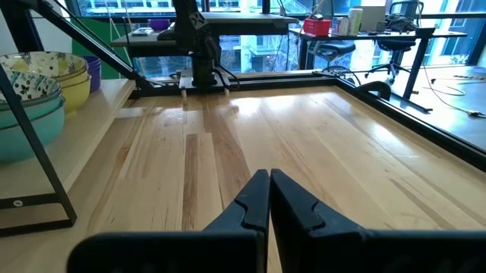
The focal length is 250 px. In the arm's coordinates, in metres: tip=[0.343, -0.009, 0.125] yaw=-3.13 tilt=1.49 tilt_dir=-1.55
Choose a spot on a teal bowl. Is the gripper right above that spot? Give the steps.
Teal bowl: at (31, 83)
Going straight down, the gripper lands: below the picture
Gap right in the picture ≈ -0.285 m
Gap up in the picture ≈ 0.219 m
Picture right, in the arm's axes = (cos(yaw), sin(yaw)) = (cos(-3.13), sin(-3.13)) = (-1.000, -0.012)
Picture up, in the arm's axes = (-sin(yaw), cos(yaw)) = (0.012, -1.000)
Move = gap right × picture right + gap up × picture up = -0.285 × (-1.000, -0.012) + 0.219 × (0.012, -1.000) = (0.288, -0.216) m
New position = tip + move = (0.343, -0.009) + (0.288, -0.216) = (0.631, -0.225) m
Distance to move = √(0.288² + (-0.216)²) = 0.360 m
Lined up (within 0.02 m)? 0.360 ≥ 0.02, so no
